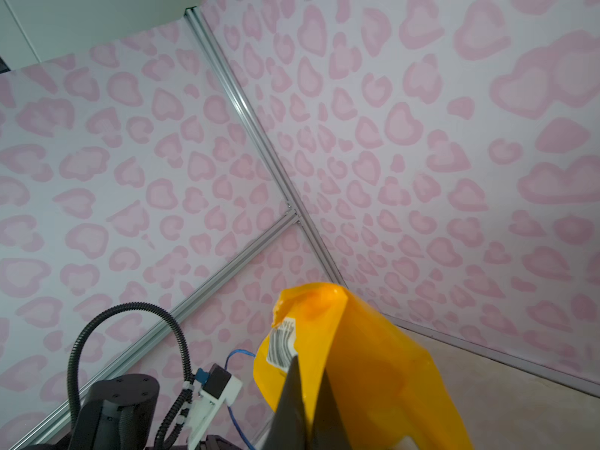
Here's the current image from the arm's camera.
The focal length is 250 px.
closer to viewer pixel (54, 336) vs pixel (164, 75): pixel (54, 336)
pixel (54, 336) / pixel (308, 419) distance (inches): 27.1
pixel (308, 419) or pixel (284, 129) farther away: pixel (284, 129)
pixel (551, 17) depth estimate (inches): 10.5
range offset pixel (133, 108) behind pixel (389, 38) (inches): 7.9
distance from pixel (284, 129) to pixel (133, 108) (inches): 13.9
